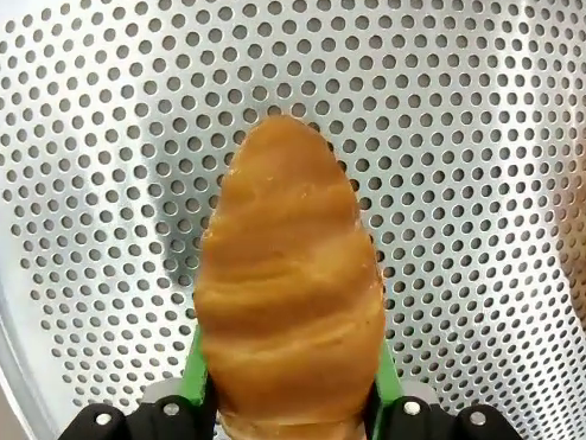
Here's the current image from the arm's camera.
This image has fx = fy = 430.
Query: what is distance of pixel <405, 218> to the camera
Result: 15 cm
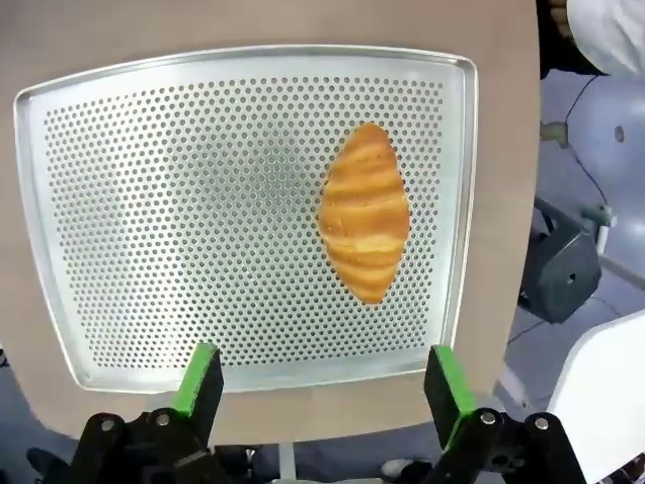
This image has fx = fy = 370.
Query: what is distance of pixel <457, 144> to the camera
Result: 30 cm
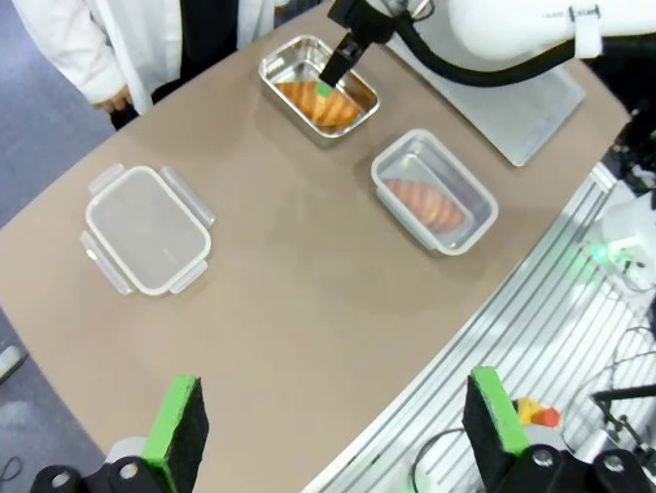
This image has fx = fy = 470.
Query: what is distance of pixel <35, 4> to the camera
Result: 51 cm
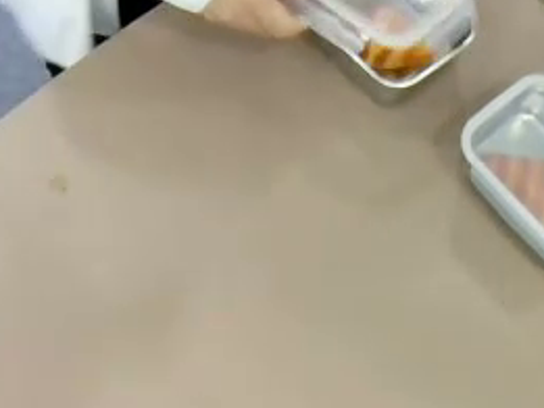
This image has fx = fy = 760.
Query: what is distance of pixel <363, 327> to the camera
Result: 67 cm
